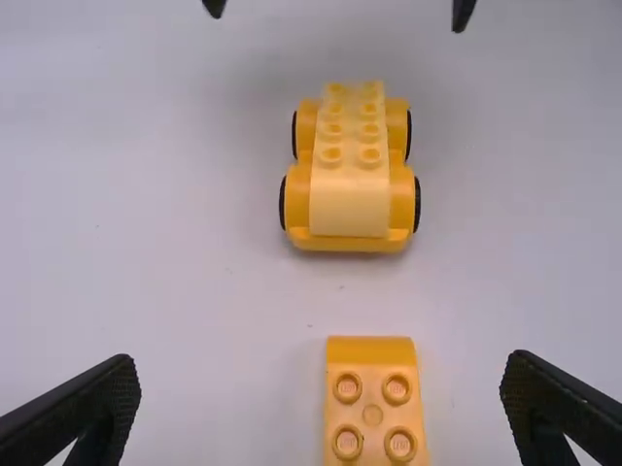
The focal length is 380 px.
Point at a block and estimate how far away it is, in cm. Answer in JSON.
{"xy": [374, 402], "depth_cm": 12.1}
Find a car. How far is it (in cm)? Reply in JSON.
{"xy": [350, 185], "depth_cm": 15.0}
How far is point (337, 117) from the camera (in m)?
0.172
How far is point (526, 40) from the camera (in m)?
0.271
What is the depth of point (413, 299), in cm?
16.3
